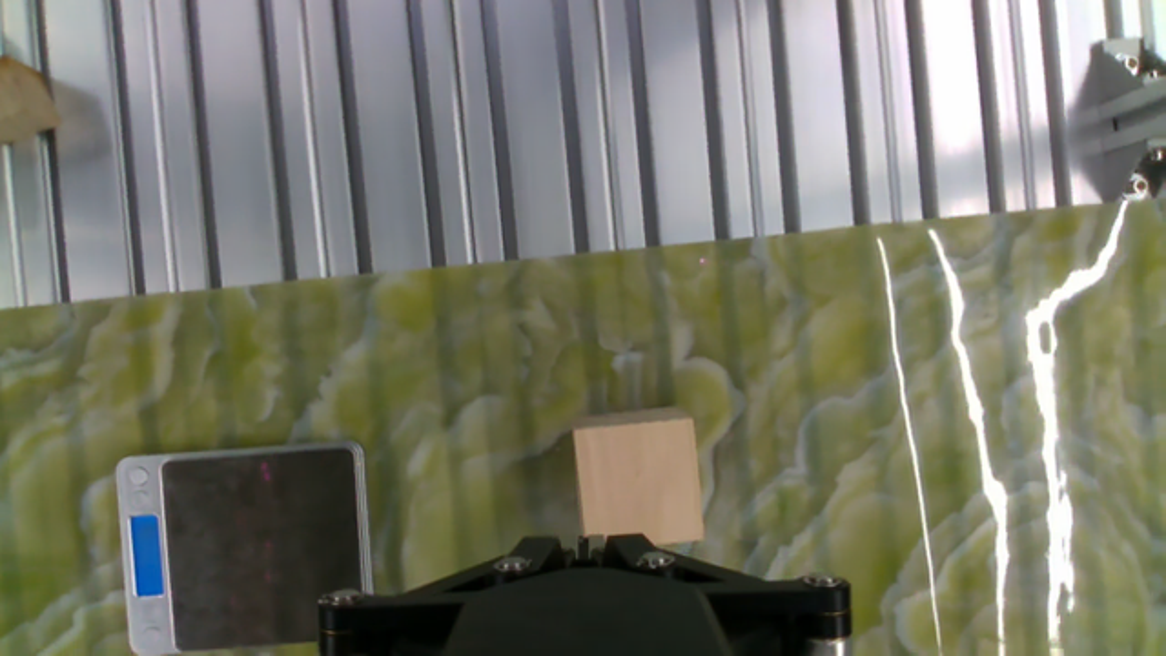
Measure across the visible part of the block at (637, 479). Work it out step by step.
Actual size ≈ 5.9 cm
Edges: (579, 485), (698, 473)
Size in pixels = √((698 - 579)² + (485 - 473)²) = 120 px
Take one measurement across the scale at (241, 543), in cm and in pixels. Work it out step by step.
Actual size ≈ 12.6 cm
Edges: (123, 557), (368, 537)
Size in pixels = √((368 - 123)² + (557 - 537)²) = 246 px
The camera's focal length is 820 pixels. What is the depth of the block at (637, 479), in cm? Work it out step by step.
Distance from the camera = focal length · actual size / size in pixels = 820 · 5.9 / 120 = 40.3 cm
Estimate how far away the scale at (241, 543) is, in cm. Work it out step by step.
Distance from the camera = focal length · actual size / size in pixels = 820 · 12.6 / 246 = 42.0 cm
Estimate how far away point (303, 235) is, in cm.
44.8
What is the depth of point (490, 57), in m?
0.456
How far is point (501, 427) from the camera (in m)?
0.455
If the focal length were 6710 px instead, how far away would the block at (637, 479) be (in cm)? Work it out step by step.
Distance from the camera = focal length · actual size / size in pixels = 6710 · 5.9 / 120 = 329.9 cm
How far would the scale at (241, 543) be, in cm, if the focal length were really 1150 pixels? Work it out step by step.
Distance from the camera = focal length · actual size / size in pixels = 1150 · 12.6 / 246 = 58.9 cm
